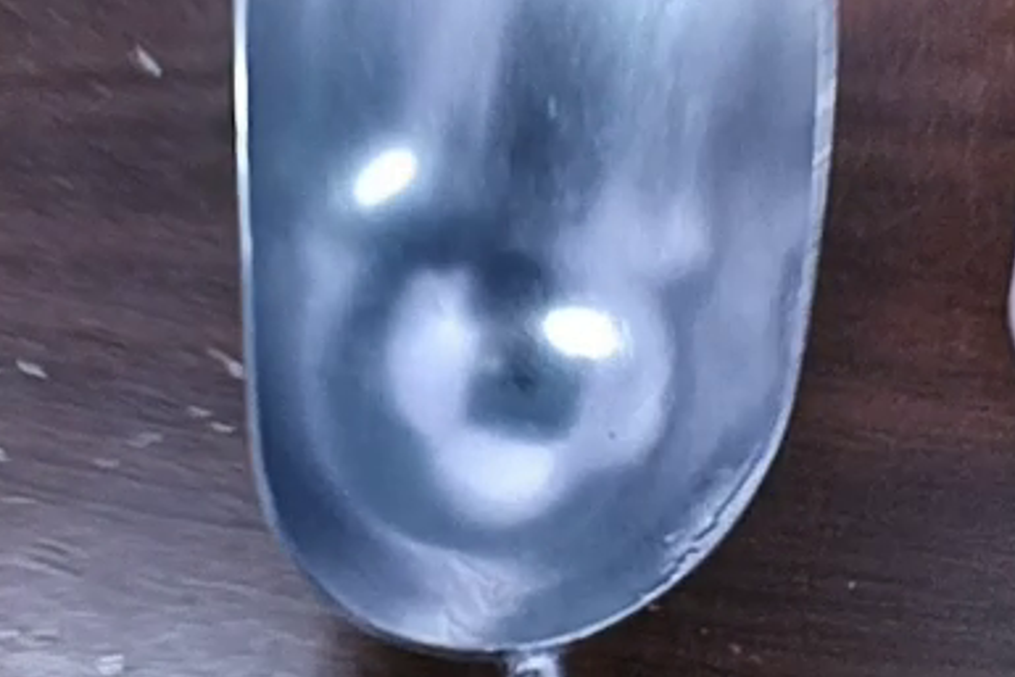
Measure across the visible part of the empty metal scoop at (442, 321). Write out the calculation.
Real span ~ 7.6 cm
Endpoints: (243, 321), (808, 321)
Apparent span = 808 - 243 = 565 px
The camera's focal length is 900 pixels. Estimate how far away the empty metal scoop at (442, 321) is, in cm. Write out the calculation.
Depth = focal length * real span / apparent span = 900 * 7.6 / 565 = 12.1 cm
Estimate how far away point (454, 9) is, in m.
0.113
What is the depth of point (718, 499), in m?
0.109
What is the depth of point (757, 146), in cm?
11.1
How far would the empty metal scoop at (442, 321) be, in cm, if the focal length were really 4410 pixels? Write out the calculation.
Depth = focal length * real span / apparent span = 4410 * 7.6 / 565 = 59.3 cm
